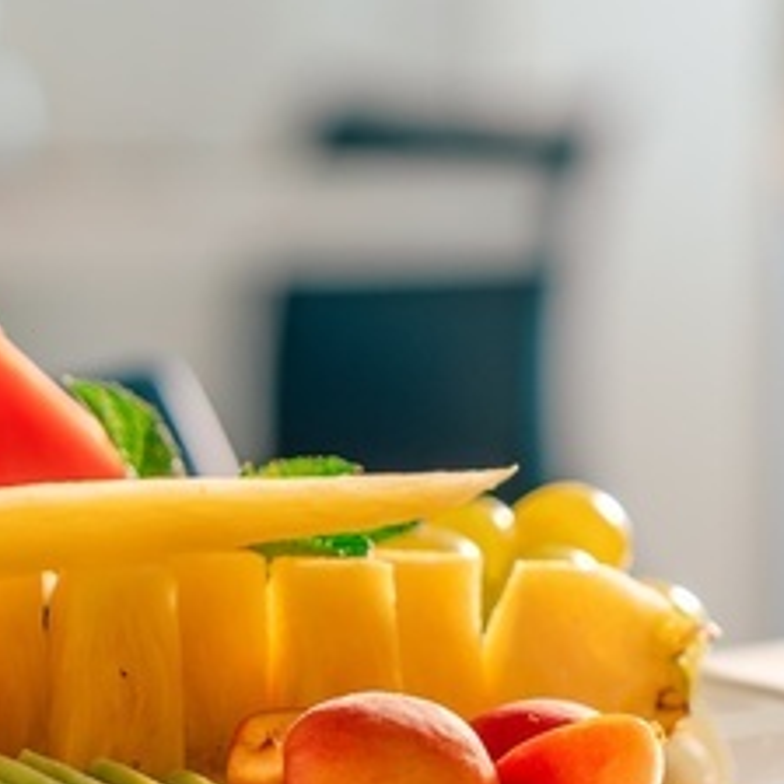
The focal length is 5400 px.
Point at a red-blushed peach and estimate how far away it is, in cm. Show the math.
Pixel: (386, 778)
Edge pixels: (281, 771), (498, 782)
Size in pixels = sqrt((498 - 281)**2 + (782 - 771)**2) = 217 px
Physical size ~ 3.7 cm
Depth = focal length * physical size / size in pixels = 5400 * 3.7 / 217 = 92.1 cm
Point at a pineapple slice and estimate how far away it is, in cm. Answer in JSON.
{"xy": [82, 526], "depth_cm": 93.8}
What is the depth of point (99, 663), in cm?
94.2
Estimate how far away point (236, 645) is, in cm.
96.6
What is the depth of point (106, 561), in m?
0.95
